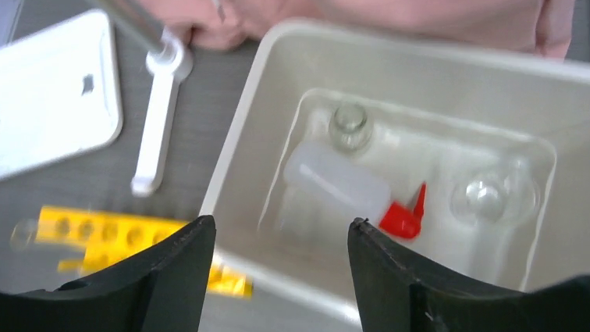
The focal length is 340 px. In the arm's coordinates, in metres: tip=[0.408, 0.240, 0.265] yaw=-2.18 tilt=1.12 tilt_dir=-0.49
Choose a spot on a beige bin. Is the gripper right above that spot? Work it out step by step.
Beige bin: at (470, 106)
Where the gripper would land: (333, 246)
Offset right in the picture ≈ 0.132 m
Offset up in the picture ≈ 0.113 m
Picture right, in the arm's axes = (cos(yaw), sin(yaw)) = (cos(-2.18), sin(-2.18)) = (-0.572, -0.820)
Picture up, in the arm's axes = (-sin(yaw), cos(yaw)) = (0.820, -0.572)
Move = offset right × picture right + offset up × picture up = 0.132 × (-0.572, -0.820) + 0.113 × (0.820, -0.572) = (0.017, -0.173) m
Goal = tip + move = (0.408, 0.240) + (0.017, -0.173) = (0.425, 0.067) m
Distance to move = √(0.017² + (-0.173)²) = 0.174 m
Lined up (within 0.02 m)? 0.174 ≥ 0.02, so no
